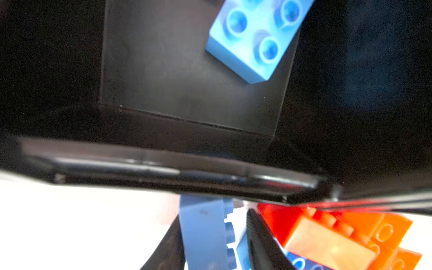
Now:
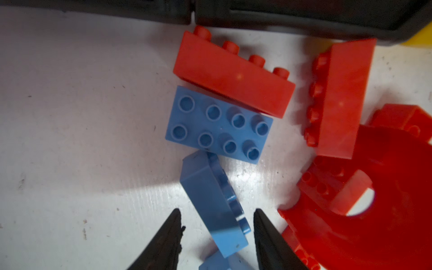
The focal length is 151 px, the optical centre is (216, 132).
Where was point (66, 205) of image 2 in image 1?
out of view
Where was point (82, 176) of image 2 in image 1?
out of view
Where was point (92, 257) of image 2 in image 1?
out of view
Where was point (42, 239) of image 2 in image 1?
out of view
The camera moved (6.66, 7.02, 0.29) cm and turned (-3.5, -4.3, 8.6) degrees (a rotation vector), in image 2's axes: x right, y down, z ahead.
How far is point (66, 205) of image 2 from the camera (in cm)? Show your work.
Same point in image 1: out of view, so can't triangulate
Depth by eye ≈ 11.2 cm
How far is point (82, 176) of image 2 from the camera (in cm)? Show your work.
Same point in image 1: out of view, so can't triangulate
Depth by eye ≈ 10.9 cm
